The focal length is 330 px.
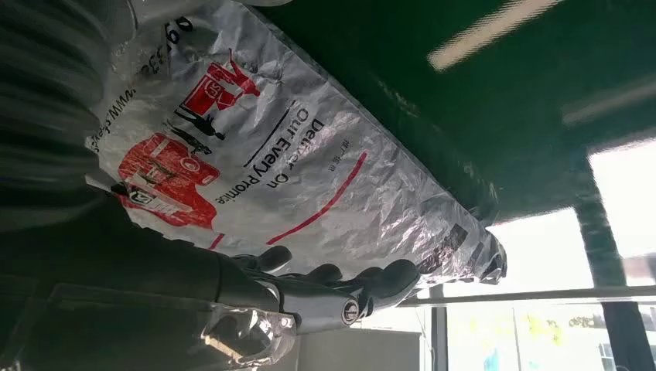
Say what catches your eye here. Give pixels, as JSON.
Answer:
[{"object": "package", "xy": [309, 170]}]

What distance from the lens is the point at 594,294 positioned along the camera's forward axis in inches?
17.47
